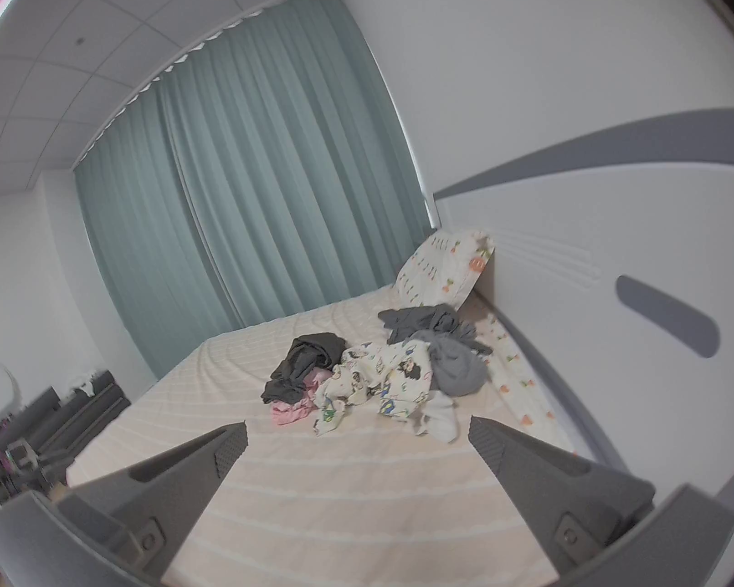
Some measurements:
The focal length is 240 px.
For the surface at <176, 354> versus the surface at <339, 462>, closer to the camera is the surface at <339, 462>.
The segment joining the surface at <324, 451> and the surface at <176, 354> has a length of 245.7 centimeters.
Between the surface at <398, 246> and the surface at <324, 451>, the greater distance from the camera belongs to the surface at <398, 246>.
The surface at <556, 190> appears at a camera distance of 31.0 centimeters.
The depth of the surface at <259, 436> is 53.4 centimeters.
The distance between the lens and the surface at <336, 317> is 123.2 centimeters.
The actual distance between the surface at <556, 190> and the surface at <336, 317> is close to 107.8 centimeters.
